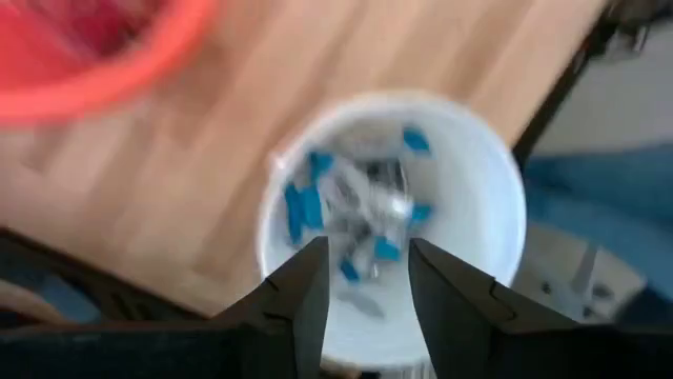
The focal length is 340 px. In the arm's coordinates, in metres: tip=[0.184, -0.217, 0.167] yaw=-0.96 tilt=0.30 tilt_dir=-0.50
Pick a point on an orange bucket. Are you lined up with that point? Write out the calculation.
Orange bucket: pixel (57, 85)
Spot straight below the gripper: (299, 177)
Gap right in the image ~ -0.099 m
Gap up in the image ~ 0.054 m
Image right, in the arm's axes = (cos(yaw), sin(yaw)) = (cos(-0.96), sin(-0.96)) = (0.574, -0.819)
Image up, in the arm's axes = (-sin(yaw), cos(yaw)) = (0.819, 0.574)
Move = gap right * image right + gap up * image up = -0.099 * (0.574, -0.819) + 0.054 * (0.819, 0.574) = (-0.013, 0.112) m
Goal = tip + move = (0.184, -0.217) + (-0.013, 0.112) = (0.171, -0.105) m
Distance to move = sqrt((-0.013)**2 + 0.112**2) = 0.113 m
Lined up (within 0.02 m)? 0.113 >= 0.02, so no
